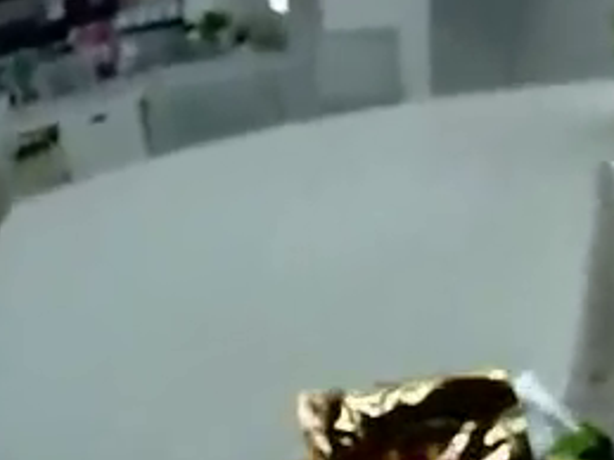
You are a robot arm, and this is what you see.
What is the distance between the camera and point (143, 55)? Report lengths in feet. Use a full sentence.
The scene depth at point (143, 55) is 13.4ft.
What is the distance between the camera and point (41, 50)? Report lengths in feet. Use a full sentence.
The scene depth at point (41, 50) is 14.5ft.
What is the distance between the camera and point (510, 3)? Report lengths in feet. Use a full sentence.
The scene depth at point (510, 3) is 8.9ft.
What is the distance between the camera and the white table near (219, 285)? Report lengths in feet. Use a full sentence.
The scene depth at the white table near (219, 285) is 1.8ft.
